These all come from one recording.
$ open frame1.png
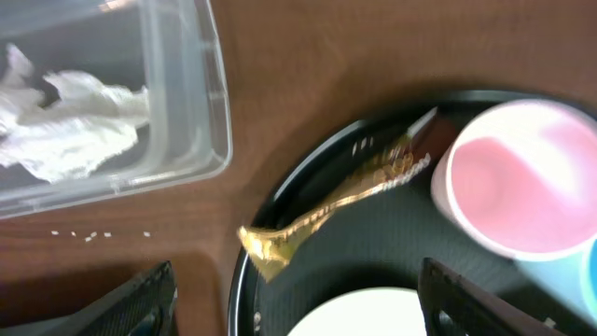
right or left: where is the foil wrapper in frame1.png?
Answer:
right
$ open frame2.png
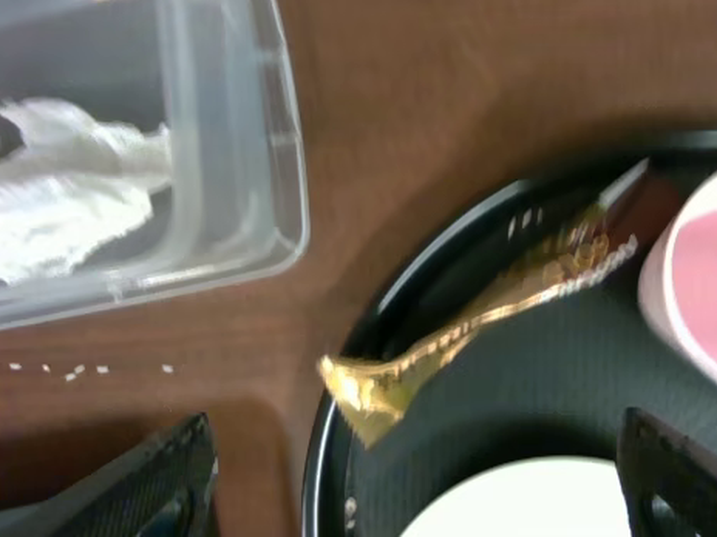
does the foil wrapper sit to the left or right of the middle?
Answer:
right
